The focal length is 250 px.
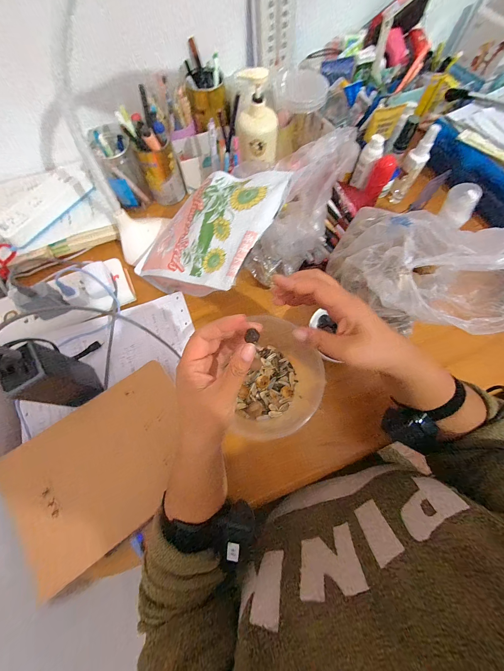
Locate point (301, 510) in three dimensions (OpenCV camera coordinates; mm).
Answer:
(69, 246, 353)

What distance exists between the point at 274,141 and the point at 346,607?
2.269 ft

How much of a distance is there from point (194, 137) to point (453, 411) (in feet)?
2.195

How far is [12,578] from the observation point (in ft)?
1.082

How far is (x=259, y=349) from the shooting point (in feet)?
1.411

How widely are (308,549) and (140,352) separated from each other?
1.232ft

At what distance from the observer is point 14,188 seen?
0.518 metres

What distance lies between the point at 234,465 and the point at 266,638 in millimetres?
166

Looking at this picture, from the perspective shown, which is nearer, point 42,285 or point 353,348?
point 353,348

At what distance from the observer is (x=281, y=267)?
0.442 metres

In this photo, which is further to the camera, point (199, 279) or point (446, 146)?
point (446, 146)

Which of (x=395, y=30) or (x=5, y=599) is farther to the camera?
(x=395, y=30)

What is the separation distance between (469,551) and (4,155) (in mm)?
941

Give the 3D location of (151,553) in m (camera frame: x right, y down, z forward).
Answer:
(-0.111, 0.241, 0.279)

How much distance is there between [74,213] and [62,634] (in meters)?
0.692

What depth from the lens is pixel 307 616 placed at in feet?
0.763

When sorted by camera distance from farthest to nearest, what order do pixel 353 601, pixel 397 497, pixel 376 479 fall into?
pixel 376 479 > pixel 397 497 > pixel 353 601

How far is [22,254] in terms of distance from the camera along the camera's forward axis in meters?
0.463

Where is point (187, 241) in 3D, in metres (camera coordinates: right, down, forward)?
(-0.093, -0.136, 0.364)

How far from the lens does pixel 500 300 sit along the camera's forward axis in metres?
0.323

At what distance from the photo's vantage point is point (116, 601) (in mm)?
452

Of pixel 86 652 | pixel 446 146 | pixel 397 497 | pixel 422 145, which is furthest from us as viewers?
pixel 446 146

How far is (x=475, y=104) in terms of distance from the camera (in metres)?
0.543
